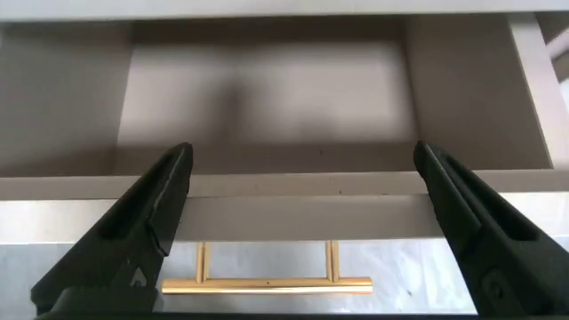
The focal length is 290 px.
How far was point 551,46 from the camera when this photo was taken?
0.187m

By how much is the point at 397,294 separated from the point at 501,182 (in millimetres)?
531

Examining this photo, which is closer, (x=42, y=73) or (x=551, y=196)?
(x=551, y=196)

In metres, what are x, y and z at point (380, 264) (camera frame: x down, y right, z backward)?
(0.217, 0.201, -0.600)

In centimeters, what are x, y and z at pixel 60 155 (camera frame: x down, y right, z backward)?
(-0.3, -17.1, -22.2)

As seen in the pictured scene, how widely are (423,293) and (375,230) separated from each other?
0.566m

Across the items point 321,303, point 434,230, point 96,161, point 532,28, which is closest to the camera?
point 434,230

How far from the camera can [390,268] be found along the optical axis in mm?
597

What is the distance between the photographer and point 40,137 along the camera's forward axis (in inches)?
8.14

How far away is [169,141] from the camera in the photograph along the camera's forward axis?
11.92 inches

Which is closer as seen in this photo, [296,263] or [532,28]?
[532,28]

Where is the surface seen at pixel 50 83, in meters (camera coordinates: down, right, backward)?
(-0.059, -0.179, -0.222)

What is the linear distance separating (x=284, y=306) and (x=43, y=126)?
0.537 meters

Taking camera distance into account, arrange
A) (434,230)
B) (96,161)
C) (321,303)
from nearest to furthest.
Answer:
(434,230) → (96,161) → (321,303)

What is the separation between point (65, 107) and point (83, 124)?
0.020m

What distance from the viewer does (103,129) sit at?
277 mm

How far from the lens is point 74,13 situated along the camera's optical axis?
13.6 centimetres

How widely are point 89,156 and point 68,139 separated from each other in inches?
1.10

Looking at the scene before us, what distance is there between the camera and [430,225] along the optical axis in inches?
5.06

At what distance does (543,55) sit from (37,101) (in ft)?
1.125

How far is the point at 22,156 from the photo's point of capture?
0.632 feet

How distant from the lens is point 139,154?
29.7 cm

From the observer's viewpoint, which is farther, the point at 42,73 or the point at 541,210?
the point at 42,73
